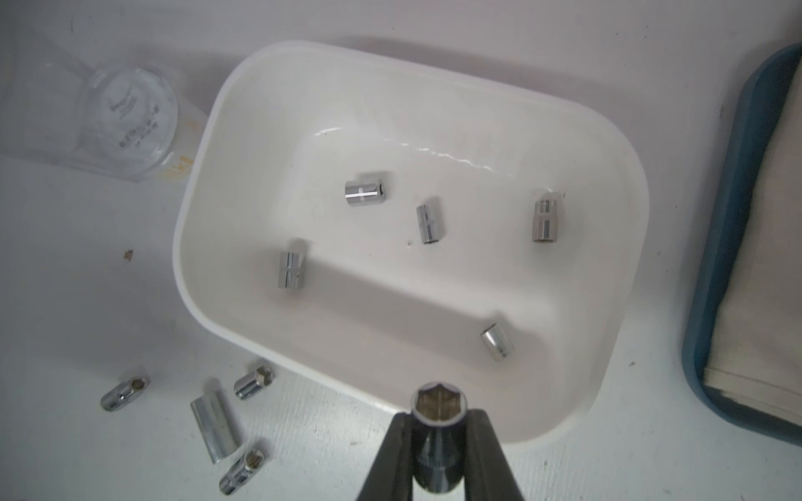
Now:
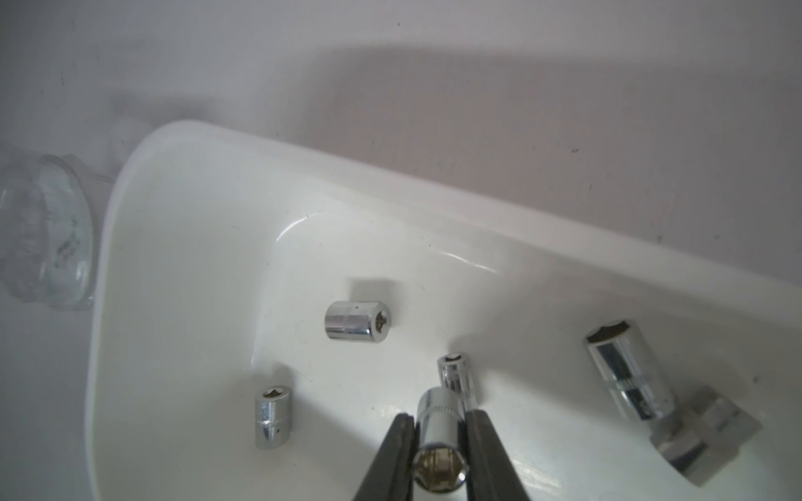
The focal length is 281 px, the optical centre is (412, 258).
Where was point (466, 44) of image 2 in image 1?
[432, 43]
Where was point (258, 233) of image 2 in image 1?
[292, 138]
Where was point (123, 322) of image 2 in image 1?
[211, 164]
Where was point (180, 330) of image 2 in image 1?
[238, 187]
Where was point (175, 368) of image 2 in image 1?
[229, 215]
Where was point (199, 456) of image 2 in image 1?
[238, 286]
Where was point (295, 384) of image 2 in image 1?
[308, 250]
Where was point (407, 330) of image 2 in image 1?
[395, 201]
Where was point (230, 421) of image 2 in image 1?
[255, 275]
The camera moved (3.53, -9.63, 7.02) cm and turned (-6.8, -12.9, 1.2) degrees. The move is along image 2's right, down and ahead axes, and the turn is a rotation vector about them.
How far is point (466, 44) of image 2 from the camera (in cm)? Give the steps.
Same point in image 1: (432, 43)
Lens distortion: small, but non-square pixels can throw off triangulation
Depth ≈ 12.2 cm
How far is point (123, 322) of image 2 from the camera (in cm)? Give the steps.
Same point in image 1: (211, 164)
Lens distortion: small
Corrected for the turn = (211, 164) rotated by (6.8, 12.9, -1.2) degrees = (286, 143)
Shift in y = 143 − 322 = -179 px
Pixels from centre = 143 − 258 = -115 px
Depth = (focal length × move down − pixels from centre × move ahead) / shift = (281 × (-9.63) − (-115) × 7.02) / (-179) = (-2706.03 − (-807.3)) / (-179) = -1898.73 / (-179) = 10.6 cm
